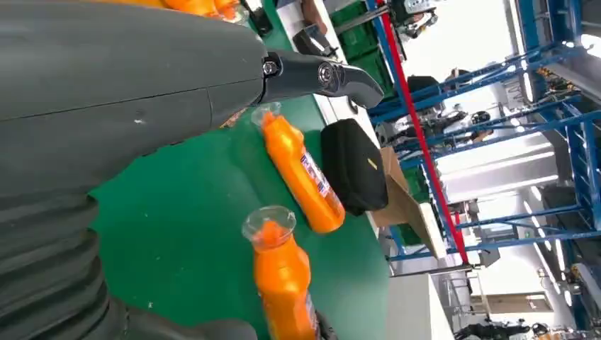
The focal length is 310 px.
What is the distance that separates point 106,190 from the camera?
31.3cm

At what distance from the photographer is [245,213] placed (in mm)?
486

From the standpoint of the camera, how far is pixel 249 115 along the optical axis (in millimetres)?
581

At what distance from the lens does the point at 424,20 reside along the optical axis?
3691 mm

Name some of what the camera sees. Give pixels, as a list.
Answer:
- gripped bottle (282, 277)
